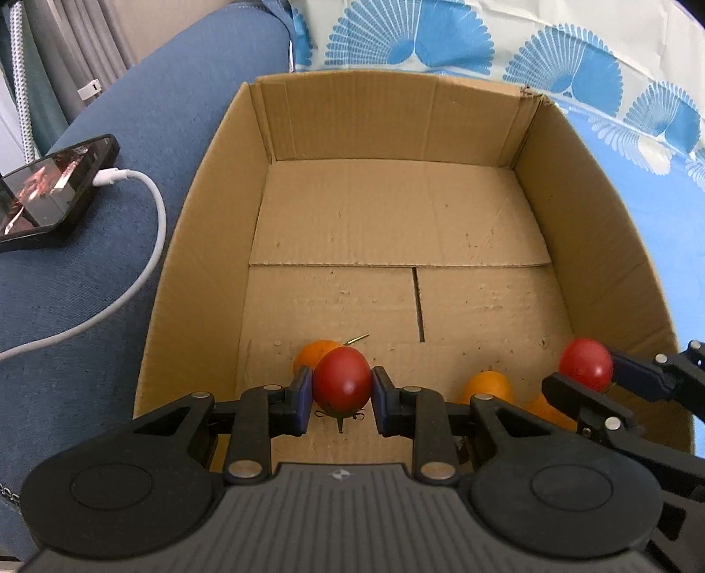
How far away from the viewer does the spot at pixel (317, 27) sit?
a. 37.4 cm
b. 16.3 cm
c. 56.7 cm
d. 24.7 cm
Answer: a. 37.4 cm
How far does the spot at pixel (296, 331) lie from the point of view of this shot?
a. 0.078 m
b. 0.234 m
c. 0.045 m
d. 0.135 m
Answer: b. 0.234 m
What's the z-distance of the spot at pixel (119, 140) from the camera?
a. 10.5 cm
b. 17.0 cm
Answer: b. 17.0 cm
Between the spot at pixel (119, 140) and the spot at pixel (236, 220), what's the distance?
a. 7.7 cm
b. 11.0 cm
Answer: b. 11.0 cm
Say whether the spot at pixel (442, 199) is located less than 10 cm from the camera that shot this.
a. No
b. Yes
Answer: a. No
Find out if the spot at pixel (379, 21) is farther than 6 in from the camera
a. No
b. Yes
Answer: b. Yes
